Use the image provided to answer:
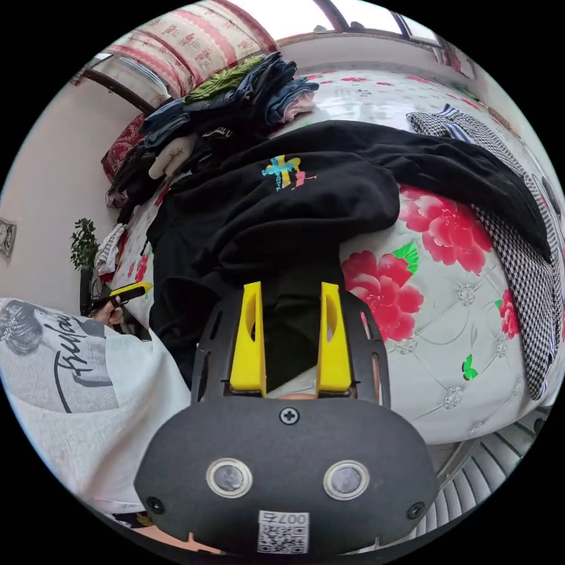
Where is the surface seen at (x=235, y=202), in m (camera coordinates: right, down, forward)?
(-0.108, -0.203, 0.360)

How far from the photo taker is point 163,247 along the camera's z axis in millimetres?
439

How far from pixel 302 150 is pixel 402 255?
0.335 metres

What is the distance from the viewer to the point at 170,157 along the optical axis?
0.570 metres

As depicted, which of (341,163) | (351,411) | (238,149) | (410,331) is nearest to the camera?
(351,411)

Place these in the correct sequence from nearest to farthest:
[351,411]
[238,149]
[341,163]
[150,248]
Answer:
1. [351,411]
2. [341,163]
3. [238,149]
4. [150,248]

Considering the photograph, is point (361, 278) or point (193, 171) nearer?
point (361, 278)

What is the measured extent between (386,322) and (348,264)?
0.109m

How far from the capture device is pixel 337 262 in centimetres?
25.3

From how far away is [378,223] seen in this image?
225mm

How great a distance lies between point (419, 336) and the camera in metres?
0.185

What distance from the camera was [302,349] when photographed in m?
0.235

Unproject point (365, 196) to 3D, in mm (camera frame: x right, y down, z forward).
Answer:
(140, -148, 225)

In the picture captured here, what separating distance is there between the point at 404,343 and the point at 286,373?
0.182 meters

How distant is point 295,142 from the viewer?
0.317m

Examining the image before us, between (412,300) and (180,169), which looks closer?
(412,300)

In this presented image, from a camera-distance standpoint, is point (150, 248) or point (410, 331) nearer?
point (410, 331)

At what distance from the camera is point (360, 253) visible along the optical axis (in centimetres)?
25.1

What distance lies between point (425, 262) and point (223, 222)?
40.1cm

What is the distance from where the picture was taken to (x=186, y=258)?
376mm

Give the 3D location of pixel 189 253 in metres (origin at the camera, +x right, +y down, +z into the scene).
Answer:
(-0.229, -0.084, 0.376)

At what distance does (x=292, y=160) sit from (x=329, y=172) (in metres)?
0.104

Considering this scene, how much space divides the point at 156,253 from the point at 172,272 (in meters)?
0.162
